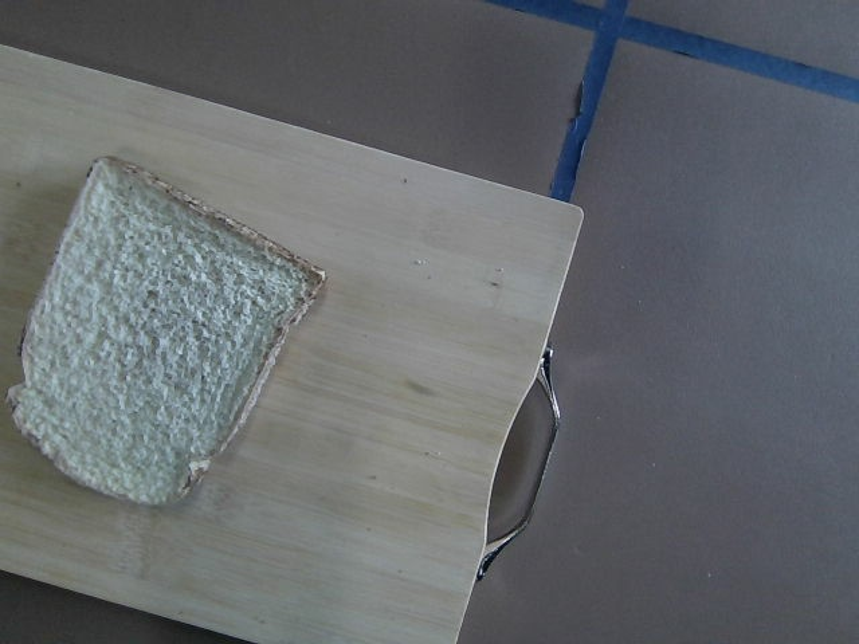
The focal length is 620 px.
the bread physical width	10.8 centimeters
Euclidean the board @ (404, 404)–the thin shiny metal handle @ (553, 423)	7.3 centimeters
